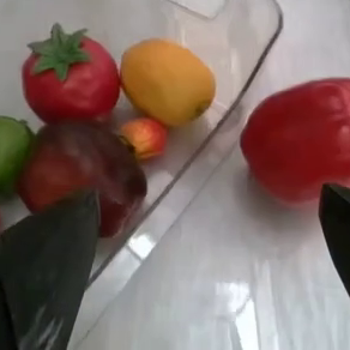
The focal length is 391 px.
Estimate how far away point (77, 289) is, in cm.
9.0
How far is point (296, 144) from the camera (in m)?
0.21
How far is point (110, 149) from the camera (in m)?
0.23
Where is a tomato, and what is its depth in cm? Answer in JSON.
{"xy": [71, 77], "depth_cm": 24.6}
